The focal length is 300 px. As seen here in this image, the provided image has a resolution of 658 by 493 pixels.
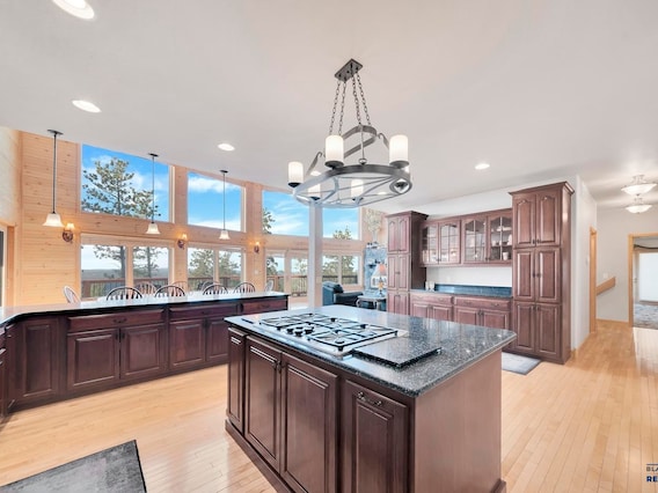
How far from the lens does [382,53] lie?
189 centimetres

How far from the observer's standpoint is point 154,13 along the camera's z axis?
1.67 m

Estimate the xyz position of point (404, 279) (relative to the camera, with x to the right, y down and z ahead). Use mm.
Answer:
(1538, 661, 6054)

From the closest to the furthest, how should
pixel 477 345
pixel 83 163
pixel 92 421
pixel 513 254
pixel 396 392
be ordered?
pixel 396 392 < pixel 477 345 < pixel 92 421 < pixel 513 254 < pixel 83 163

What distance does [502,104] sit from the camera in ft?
8.10

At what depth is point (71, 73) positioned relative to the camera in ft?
7.34

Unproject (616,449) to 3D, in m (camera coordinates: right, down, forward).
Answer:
(2.19, 1.55, 2.22)

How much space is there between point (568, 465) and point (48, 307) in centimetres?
490

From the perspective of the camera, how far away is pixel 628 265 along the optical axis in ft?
21.3

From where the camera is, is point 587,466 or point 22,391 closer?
point 587,466

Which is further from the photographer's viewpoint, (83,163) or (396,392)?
(83,163)

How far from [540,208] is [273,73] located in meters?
4.07

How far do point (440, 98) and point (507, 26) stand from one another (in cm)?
77

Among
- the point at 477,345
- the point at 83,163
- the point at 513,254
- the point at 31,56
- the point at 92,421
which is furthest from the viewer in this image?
the point at 83,163

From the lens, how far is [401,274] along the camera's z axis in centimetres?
612

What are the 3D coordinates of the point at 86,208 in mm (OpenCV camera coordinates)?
(-5415, -846, 7105)

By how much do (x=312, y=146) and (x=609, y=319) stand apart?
26.4ft

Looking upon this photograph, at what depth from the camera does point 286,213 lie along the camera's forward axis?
1043cm

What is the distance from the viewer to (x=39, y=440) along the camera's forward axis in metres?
2.50

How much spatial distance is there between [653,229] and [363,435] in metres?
8.67

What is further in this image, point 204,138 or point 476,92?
point 204,138

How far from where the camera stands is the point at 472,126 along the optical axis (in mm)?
2891

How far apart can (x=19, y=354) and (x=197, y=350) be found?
5.17 feet
